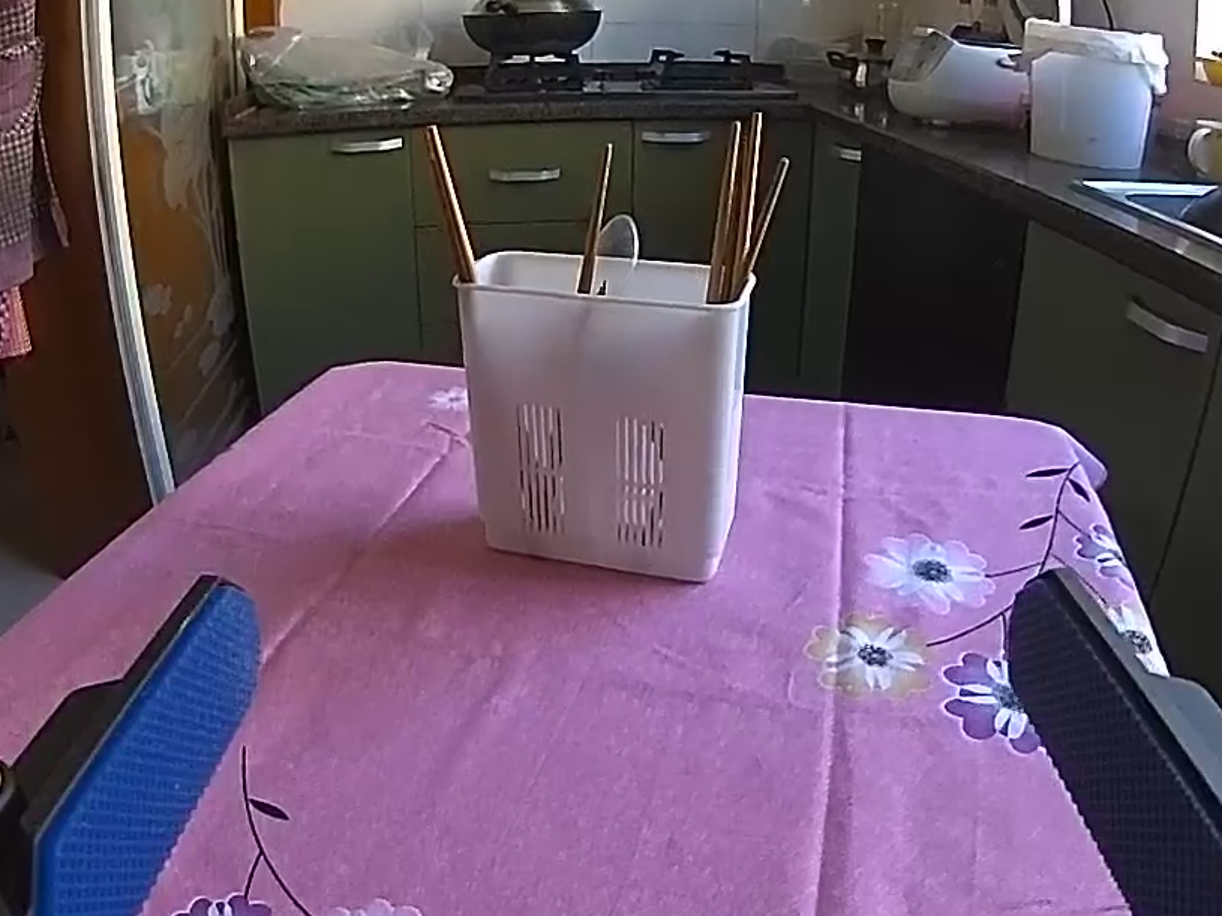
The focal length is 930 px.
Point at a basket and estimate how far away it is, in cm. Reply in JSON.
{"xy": [609, 405], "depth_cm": 45.0}
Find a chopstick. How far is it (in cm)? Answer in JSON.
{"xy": [450, 203], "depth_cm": 43.3}
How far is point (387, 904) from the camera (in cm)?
28.3
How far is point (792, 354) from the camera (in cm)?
214.9
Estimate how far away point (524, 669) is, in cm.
41.4
